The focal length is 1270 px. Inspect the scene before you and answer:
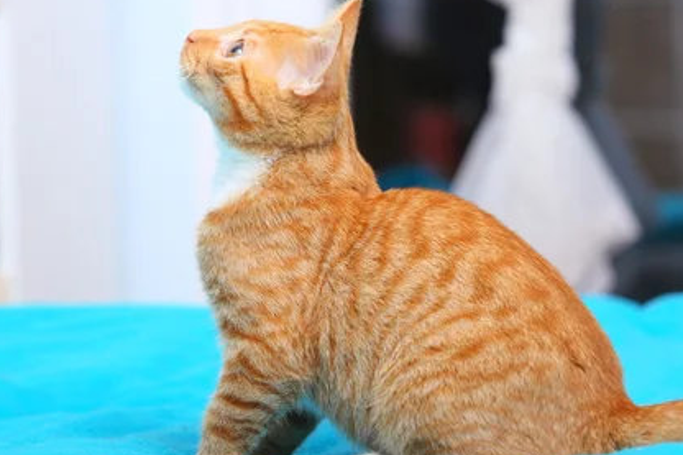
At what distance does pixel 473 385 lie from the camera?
1.11 metres

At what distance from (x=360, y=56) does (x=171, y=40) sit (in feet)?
1.92

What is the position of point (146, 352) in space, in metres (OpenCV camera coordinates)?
(-0.27, 0.17, 1.78)

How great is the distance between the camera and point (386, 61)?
3.66 m

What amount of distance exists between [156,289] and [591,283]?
1151 millimetres

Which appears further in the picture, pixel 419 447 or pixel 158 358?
pixel 158 358

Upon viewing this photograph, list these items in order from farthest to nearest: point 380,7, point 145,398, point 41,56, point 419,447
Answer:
point 380,7
point 41,56
point 145,398
point 419,447

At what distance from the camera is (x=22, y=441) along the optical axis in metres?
1.35

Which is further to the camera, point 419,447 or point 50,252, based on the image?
point 50,252

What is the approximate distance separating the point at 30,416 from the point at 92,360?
233 mm

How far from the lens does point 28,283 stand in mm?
3038

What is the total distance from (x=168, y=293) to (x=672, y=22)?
1669 mm

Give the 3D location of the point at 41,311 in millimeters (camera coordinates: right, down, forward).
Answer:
(-483, 135, 2049)

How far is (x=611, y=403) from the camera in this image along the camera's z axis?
1149 mm

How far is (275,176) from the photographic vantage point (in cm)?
132

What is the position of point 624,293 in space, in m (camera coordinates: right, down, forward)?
(0.82, 0.19, 3.70)

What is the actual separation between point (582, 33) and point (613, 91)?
25 centimetres

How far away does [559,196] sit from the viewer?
3236 mm

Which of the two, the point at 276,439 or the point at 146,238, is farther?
the point at 146,238

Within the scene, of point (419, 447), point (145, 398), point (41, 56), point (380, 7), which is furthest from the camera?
point (380, 7)

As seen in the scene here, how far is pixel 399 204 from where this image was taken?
1295mm

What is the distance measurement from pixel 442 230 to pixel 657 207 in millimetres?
2673

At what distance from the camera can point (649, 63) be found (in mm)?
3745
